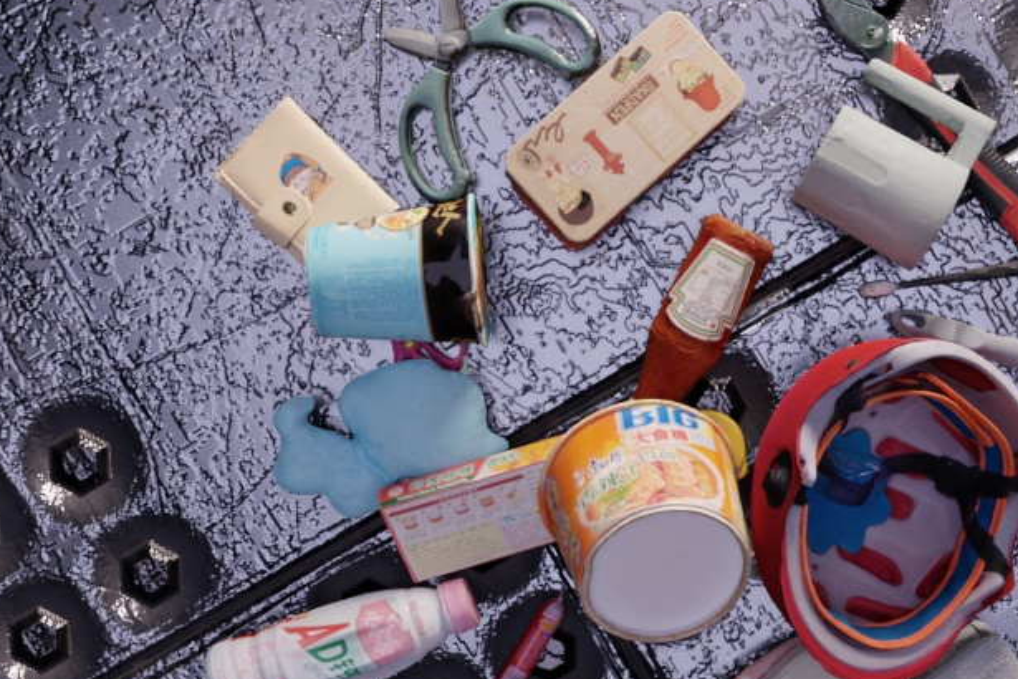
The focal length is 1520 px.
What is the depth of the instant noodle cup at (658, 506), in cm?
107.2
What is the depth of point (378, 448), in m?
1.096
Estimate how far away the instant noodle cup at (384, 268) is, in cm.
107.9
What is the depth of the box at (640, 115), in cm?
109.8
